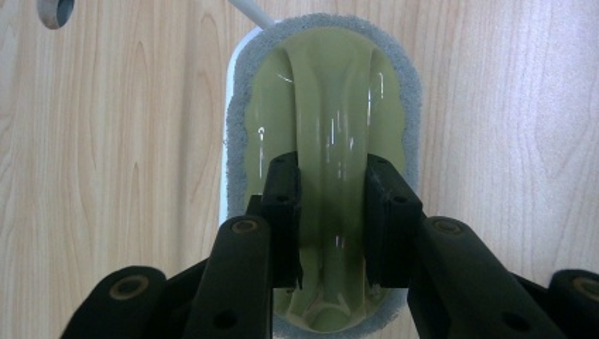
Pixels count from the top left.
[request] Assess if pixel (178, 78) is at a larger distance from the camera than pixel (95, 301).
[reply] yes
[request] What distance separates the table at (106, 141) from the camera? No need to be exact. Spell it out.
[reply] twenty-six centimetres
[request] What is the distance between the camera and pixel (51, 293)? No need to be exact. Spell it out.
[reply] twenty-nine centimetres
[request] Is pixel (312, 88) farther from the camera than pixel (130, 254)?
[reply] no
